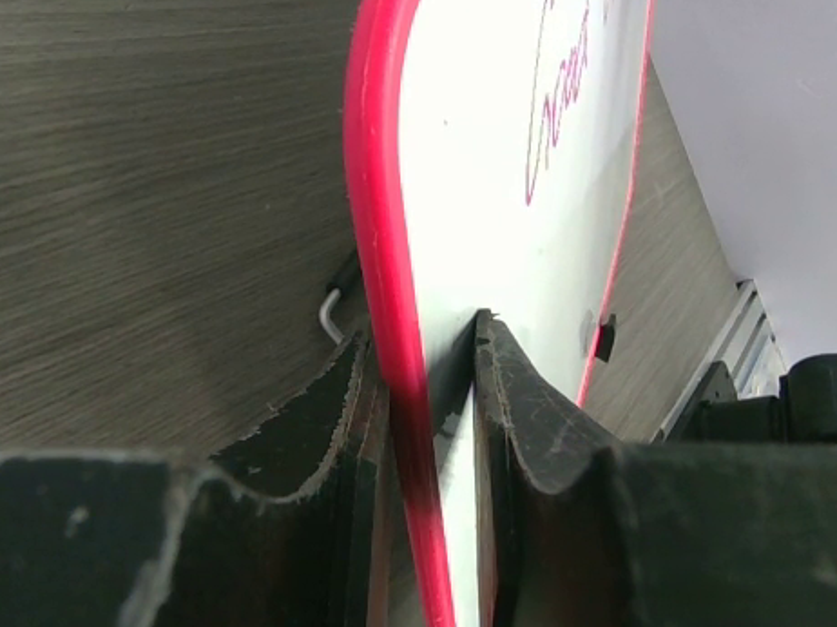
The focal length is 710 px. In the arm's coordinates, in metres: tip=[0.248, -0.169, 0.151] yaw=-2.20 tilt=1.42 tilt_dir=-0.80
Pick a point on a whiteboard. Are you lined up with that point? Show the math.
Whiteboard: pixel (499, 64)
Going straight down, the gripper lands at: (120, 429)
Offset right in the image: about -0.015 m (measured in the arm's xy plane; from this camera angle, the point appears right of the landing spot)
Offset up in the image: about 0.044 m
Image right, in the arm's axes = (cos(yaw), sin(yaw)) = (cos(-2.20), sin(-2.20)) = (-0.589, -0.808)
Image up, in the arm's axes = (-sin(yaw), cos(yaw)) = (0.808, -0.589)
Move = offset right * image right + offset up * image up = -0.015 * (-0.589, -0.808) + 0.044 * (0.808, -0.589) = (0.044, -0.014) m
Target = tip + move = (0.248, -0.169) + (0.044, -0.014) = (0.292, -0.183) m
Distance to move = sqrt(0.044^2 + (-0.014)^2) = 0.046 m
Lined up (within 0.02 m)? 0.046 >= 0.02, so no
